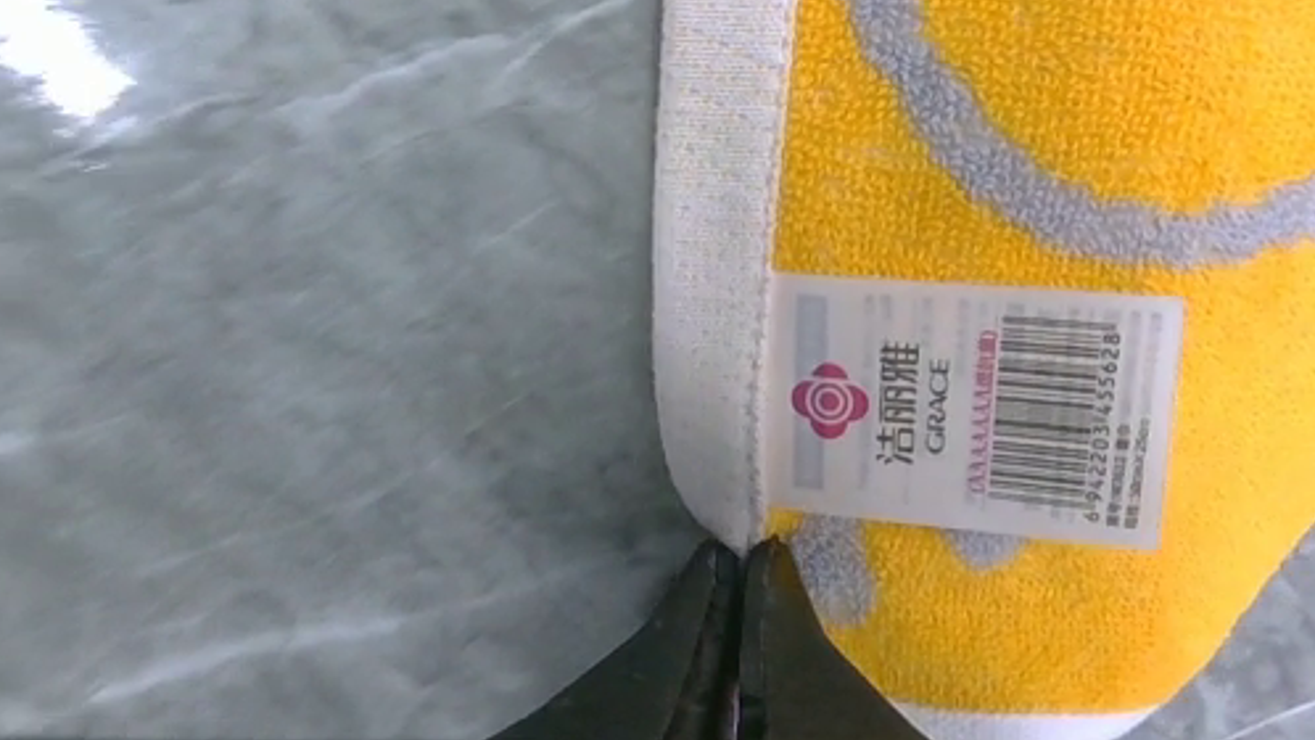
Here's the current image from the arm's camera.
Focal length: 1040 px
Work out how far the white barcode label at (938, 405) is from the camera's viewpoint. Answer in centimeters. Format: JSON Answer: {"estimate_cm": 14.3}
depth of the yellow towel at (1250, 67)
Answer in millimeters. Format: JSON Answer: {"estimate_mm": 126}
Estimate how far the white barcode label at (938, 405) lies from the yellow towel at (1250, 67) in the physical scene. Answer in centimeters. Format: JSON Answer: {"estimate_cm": 5.7}
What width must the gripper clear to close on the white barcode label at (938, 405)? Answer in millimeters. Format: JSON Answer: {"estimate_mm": 34}
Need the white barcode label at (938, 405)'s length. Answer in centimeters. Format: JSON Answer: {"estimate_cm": 5.5}
